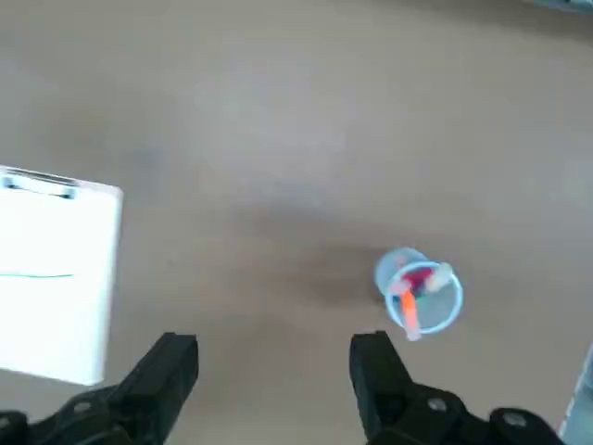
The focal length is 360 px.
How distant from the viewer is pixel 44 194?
0.51 metres

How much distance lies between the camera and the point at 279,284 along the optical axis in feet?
1.73

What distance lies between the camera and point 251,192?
50.7cm

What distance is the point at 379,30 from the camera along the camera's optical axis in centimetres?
47.3

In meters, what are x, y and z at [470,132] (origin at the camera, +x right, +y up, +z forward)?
(0.236, 0.130, 0.492)

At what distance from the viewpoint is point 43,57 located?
48.2 cm

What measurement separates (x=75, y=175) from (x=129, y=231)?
0.353 ft

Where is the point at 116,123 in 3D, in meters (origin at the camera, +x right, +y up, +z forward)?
(-0.254, 0.142, 0.494)

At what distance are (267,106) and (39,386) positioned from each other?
554mm

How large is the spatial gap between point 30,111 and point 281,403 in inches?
22.03

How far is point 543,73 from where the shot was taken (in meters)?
0.48

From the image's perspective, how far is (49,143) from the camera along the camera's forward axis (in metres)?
0.50

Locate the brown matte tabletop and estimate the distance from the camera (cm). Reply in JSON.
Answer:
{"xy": [278, 111], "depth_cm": 49.0}

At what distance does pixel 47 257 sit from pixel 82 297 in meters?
0.08

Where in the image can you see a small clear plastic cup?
[418, 288]

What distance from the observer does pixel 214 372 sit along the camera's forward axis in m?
0.55

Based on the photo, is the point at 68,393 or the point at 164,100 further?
the point at 68,393

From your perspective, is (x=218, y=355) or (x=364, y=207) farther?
(x=218, y=355)
